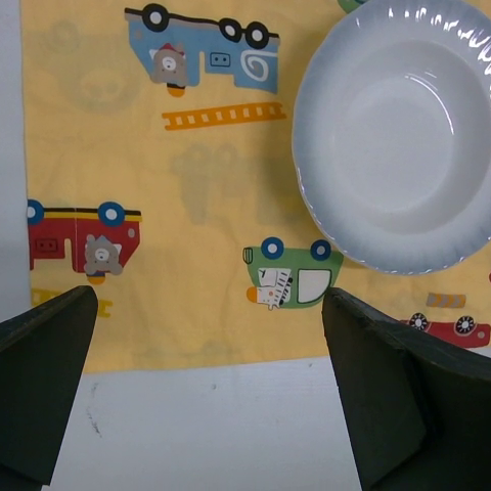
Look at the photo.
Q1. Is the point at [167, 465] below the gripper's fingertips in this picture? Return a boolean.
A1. True.

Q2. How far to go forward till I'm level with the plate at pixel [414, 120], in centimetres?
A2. The along-axis distance from the fingertips to the plate at pixel [414, 120] works out to 20.1 centimetres.

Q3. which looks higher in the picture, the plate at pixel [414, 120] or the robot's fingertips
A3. In the picture, the plate at pixel [414, 120] appears higher than the robot's fingertips.

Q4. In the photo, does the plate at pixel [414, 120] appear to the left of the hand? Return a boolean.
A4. false

